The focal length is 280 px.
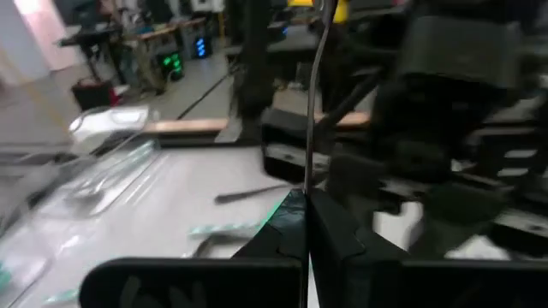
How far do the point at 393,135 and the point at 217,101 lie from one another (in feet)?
10.972

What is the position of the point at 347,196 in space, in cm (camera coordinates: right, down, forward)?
(4.0, 2.2, 15.5)

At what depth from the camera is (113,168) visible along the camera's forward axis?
1.877 ft

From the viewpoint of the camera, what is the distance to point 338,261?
6.2 cm

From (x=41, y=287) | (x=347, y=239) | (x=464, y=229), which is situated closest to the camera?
(x=347, y=239)

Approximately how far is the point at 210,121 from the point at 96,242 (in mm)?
400

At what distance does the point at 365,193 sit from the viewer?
0.153 meters

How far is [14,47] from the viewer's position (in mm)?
3910

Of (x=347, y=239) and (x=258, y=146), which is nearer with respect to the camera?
(x=347, y=239)

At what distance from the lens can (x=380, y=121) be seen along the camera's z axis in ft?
0.502

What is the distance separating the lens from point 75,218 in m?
0.457

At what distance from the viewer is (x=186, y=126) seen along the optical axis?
0.719 m

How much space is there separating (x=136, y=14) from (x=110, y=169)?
4.212m

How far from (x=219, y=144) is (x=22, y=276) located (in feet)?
1.277

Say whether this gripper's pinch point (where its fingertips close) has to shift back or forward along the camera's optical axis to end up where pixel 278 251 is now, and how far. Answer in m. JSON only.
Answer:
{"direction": "back", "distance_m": 0.050}

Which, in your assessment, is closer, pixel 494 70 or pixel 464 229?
pixel 494 70

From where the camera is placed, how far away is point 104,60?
365.7 cm

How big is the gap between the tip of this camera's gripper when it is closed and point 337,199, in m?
0.054

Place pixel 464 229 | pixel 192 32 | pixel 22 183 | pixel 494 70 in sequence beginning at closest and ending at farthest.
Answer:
1. pixel 494 70
2. pixel 464 229
3. pixel 22 183
4. pixel 192 32

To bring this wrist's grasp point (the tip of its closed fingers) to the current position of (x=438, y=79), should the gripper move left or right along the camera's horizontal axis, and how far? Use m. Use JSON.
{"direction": "right", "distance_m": 0.060}

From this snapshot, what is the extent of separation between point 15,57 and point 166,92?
7.471 feet

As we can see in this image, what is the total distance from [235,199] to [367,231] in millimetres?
404

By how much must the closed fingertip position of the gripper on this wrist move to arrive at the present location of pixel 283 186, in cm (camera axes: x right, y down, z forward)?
(0.3, 3.3, 36.9)

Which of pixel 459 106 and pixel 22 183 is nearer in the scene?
pixel 459 106

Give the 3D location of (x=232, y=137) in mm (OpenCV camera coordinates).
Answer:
(-100, -44, 634)

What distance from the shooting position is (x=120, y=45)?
141.96 inches

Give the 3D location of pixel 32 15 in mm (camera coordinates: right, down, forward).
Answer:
(-3495, -2015, 3940)
